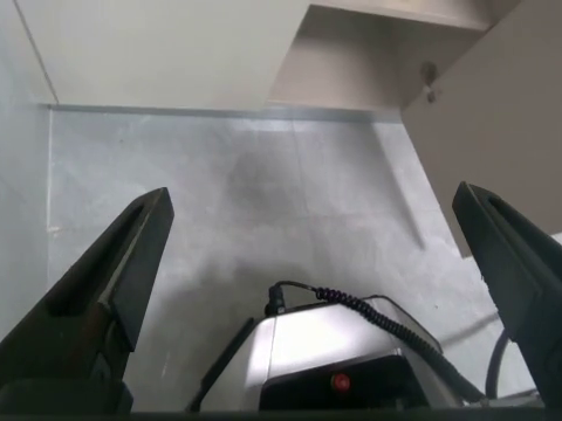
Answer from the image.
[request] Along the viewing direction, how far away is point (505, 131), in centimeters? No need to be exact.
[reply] That's 71 cm.
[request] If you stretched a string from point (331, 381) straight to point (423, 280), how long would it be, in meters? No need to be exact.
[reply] About 0.51 m apart.
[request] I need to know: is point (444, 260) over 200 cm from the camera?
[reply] No
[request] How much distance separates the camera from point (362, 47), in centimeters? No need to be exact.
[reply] Estimated at 96 cm.
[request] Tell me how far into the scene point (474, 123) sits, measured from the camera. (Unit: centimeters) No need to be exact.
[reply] About 76 cm from the camera.
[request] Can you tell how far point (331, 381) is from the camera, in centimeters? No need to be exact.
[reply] Around 57 cm.
